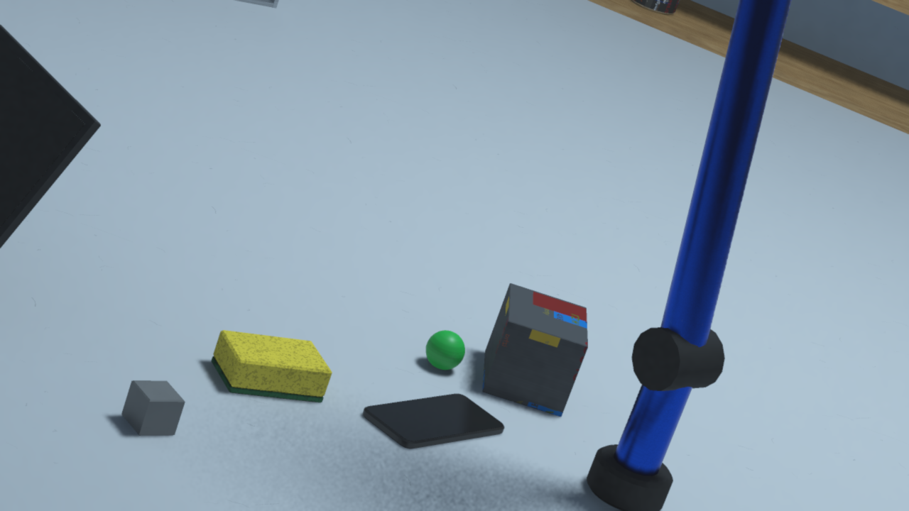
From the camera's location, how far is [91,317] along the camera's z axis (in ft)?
7.172

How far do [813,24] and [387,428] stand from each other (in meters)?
2.430

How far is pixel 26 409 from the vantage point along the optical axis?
1978 millimetres

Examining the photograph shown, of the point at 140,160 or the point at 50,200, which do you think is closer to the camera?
the point at 50,200

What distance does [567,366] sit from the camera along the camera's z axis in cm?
230.9

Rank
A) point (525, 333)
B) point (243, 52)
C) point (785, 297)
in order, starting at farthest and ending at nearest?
point (243, 52) > point (785, 297) > point (525, 333)

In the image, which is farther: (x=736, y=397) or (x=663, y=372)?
(x=736, y=397)

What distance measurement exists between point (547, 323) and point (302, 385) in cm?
28.9

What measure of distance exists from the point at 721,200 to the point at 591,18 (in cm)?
180.9

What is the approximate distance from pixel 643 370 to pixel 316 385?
0.304 meters

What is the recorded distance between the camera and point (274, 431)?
209.2cm

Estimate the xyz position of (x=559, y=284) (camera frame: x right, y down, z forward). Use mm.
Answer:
(120, 34, 2672)

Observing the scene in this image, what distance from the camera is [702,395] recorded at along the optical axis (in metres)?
2.504

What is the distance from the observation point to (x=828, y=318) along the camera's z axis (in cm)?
287.1

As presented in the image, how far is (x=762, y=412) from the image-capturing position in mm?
2515

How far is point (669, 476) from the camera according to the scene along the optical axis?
7.200ft

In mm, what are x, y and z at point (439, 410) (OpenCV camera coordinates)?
(-15, 149, 2228)
